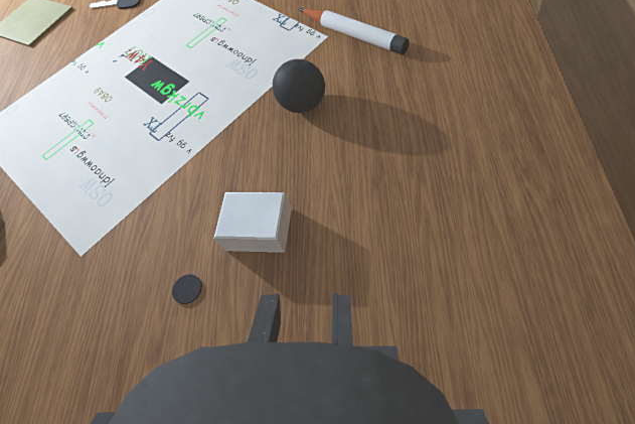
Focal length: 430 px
the sheet of paper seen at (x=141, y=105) alignment move from the gripper axis - left by 18.0 centimetres, up by 1.9 centimetres
the coin L/R of the jaws - left
the block seen at (x=254, y=222) distance to camera - 30.3 centimetres
forward end effector travel left to the sheet of paper - 30.0 centimetres
forward end effector travel left to the ball - 23.8 centimetres
the block seen at (x=254, y=222) horizontal side vs hand - left
